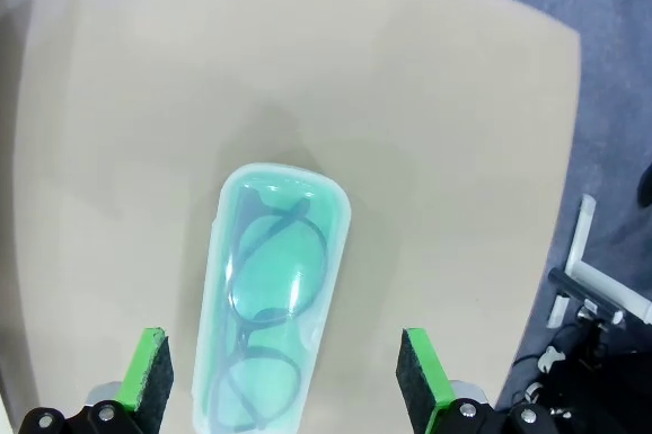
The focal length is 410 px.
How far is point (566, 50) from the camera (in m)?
0.201
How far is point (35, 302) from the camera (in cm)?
20.4
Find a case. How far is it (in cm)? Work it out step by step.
Location: (272, 300)
Opposite edges: (203, 296), (324, 326)
Span in pixels = √((324 − 203)² + (326 − 296)²) = 125 px
Physical span ≈ 6.3 cm
Depth = focal length × physical span ÷ span in pixels = 410 × 6.3 ÷ 125 = 20.7 cm
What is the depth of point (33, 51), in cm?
16.8
